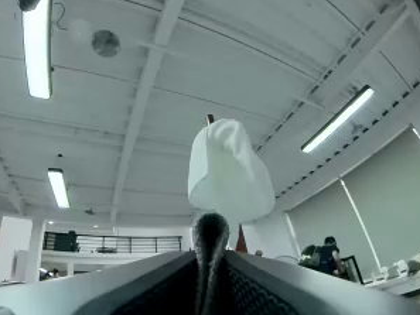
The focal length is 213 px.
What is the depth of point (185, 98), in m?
2.181
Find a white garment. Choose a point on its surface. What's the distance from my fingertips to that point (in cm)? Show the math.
Where the fingertips would meet: at (200, 250), depth ≈ 10.7 cm
White garment: at (229, 171), depth ≈ 55.4 cm
Forward = object depth − fingertip depth = 55.4 − 10.7 = 44.7 cm
Right of the fingertips ≈ 5.0 cm
Down from the fingertips ≈ 0.4 cm
Distance = √(forward² + right² + down²) = √(44.7² + 5.0² + 0.4²) = 45.0 cm
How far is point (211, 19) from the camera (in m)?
1.582
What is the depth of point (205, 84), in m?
2.081
